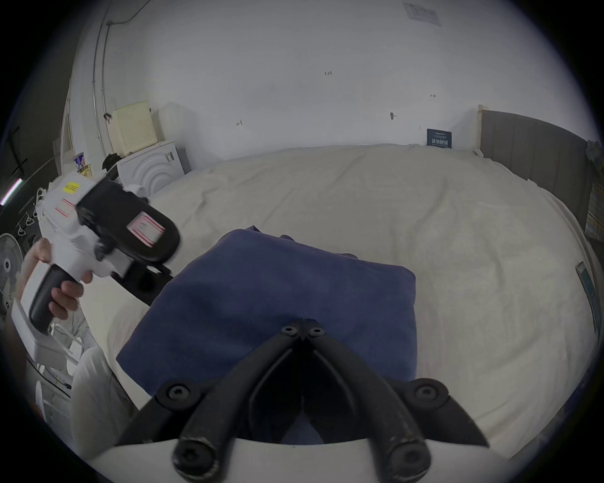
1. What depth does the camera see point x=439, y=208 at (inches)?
9.5 inches.
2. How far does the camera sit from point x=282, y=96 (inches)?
33.5 inches.
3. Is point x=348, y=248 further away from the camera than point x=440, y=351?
Yes.
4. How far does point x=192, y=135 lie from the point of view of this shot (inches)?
44.4 inches.
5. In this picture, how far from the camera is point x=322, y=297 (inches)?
5.0 inches.
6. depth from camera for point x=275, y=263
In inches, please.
5.6 inches.
